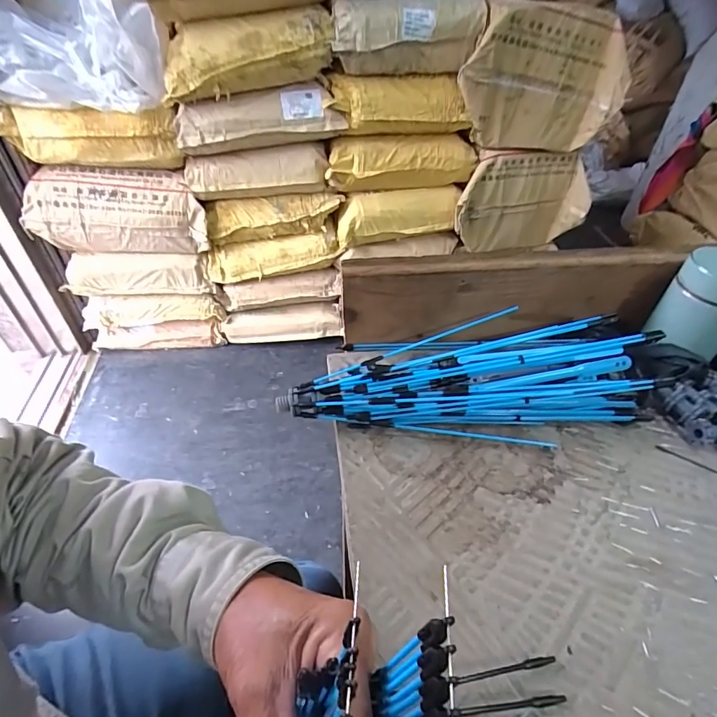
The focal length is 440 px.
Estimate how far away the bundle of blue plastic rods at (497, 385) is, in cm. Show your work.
Opposite edges: (289, 390), (641, 415)
Physical size ≈ 30.9 cm
Apparent size = √((641 - 289)² + (415 - 390)²) = 353 px
Distance from the camera = focal length · physical size / apparent size = 440 · 30.9 / 353 = 38.5 cm
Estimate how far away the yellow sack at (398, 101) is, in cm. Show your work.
Opposite edges: (325, 104), (465, 105)
Physical size ≈ 37.5 cm
Apparent size = √((465 - 325)² + (105 - 104)²) = 140 px
Distance from the camera = focal length · physical size / apparent size = 440 · 37.5 / 140 = 117.9 cm
